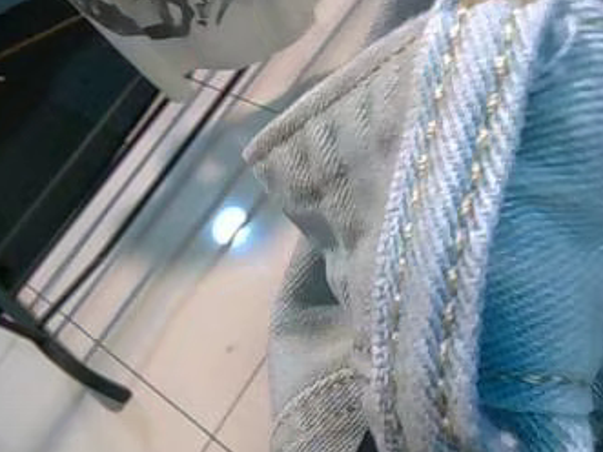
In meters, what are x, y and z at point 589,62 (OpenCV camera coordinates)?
(0.024, -0.014, 0.062)

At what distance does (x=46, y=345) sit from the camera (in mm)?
1334

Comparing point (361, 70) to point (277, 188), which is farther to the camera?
point (277, 188)

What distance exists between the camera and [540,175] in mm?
63

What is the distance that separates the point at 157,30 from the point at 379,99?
1.106 m

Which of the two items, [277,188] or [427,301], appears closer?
[427,301]

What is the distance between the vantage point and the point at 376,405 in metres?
0.063

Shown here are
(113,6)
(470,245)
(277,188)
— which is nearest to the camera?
(470,245)

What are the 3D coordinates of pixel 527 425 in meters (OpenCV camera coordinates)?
(0.019, 0.017, 0.061)

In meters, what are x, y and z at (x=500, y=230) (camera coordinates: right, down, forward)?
(0.017, 0.000, 0.062)

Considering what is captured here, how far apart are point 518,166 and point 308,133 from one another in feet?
0.109

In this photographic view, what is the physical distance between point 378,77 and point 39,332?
1.390 meters

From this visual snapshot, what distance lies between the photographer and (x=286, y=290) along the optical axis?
16.7 centimetres

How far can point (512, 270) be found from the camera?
0.062 m

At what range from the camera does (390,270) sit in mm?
62

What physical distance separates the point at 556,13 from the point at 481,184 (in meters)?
0.016

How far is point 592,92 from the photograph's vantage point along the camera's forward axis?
62 millimetres

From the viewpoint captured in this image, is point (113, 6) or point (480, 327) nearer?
point (480, 327)

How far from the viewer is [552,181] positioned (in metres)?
0.063

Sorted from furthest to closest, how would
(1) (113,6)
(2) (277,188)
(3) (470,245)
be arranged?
1. (1) (113,6)
2. (2) (277,188)
3. (3) (470,245)

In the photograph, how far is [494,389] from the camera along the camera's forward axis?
0.062 metres
